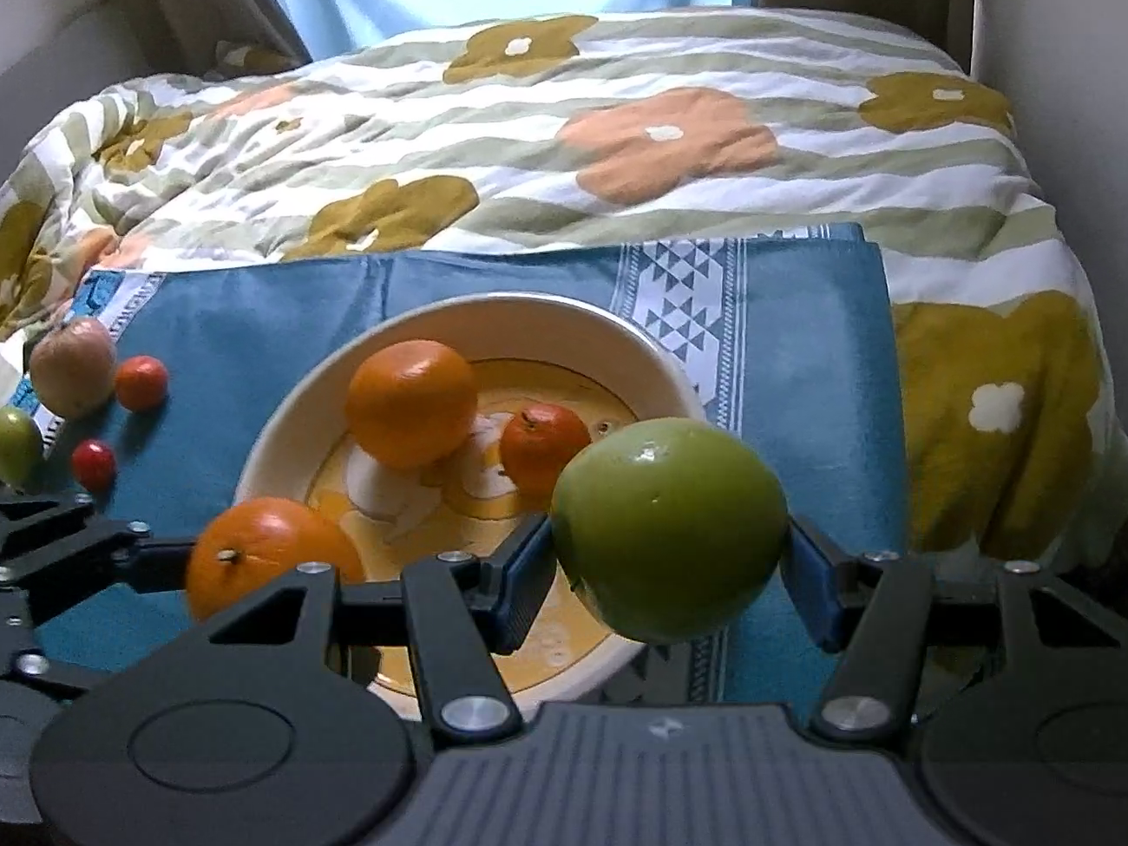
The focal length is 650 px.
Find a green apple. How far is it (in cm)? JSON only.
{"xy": [671, 519], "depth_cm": 11.5}
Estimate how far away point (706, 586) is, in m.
0.116
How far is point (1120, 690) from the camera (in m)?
0.050
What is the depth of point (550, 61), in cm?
100.5
